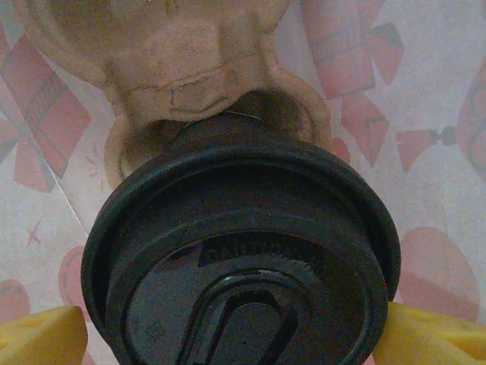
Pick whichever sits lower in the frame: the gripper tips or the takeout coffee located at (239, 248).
the gripper tips
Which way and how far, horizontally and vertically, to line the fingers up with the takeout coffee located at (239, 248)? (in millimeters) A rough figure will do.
2 right, 33 up
